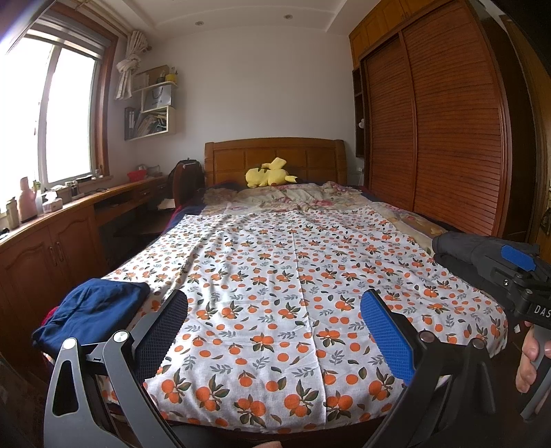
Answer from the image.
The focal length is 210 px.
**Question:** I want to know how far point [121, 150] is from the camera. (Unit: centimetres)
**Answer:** From the lens, point [121, 150] is about 167.4 cm away.

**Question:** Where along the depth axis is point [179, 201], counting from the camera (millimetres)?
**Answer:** The z-distance from the camera to point [179, 201] is 1413 mm.

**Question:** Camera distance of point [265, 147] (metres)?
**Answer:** Seen from the camera, point [265, 147] lies at a depth of 2.056 m.

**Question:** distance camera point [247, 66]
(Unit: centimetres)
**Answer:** The depth of point [247, 66] is 178.3 cm.

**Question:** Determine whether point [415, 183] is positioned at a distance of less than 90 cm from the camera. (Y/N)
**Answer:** N

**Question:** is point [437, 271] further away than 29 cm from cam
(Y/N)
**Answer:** Y

